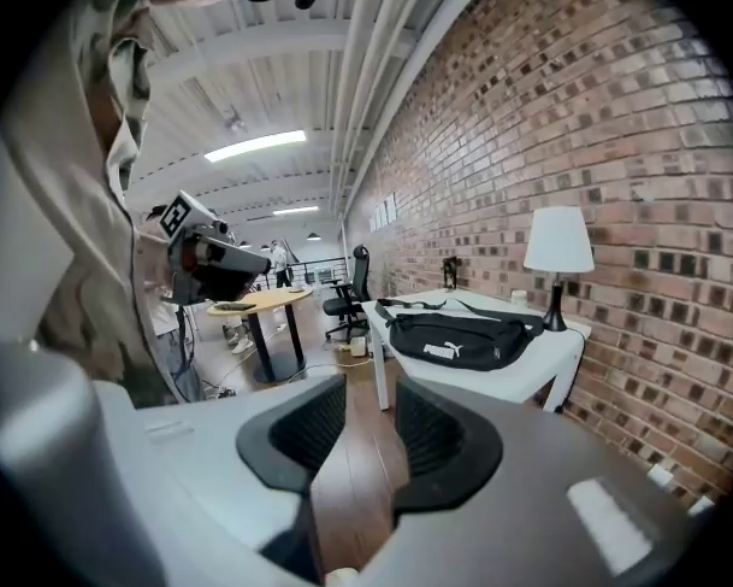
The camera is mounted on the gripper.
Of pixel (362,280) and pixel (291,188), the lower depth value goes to pixel (362,280).
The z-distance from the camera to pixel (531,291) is 0.57 m.
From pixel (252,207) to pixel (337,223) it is 2.51 m.
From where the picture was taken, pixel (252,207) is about 4.35 m away.
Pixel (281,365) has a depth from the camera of 1.77 m.
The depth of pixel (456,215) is 0.94 m.
